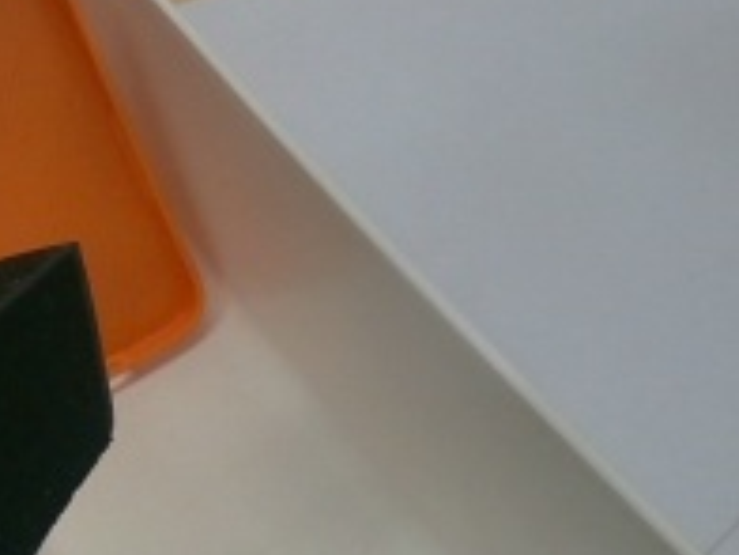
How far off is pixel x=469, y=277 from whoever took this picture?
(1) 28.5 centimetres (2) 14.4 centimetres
1
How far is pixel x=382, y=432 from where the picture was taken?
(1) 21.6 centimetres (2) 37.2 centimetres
1
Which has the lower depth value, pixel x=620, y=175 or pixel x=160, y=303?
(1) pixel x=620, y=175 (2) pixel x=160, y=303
2
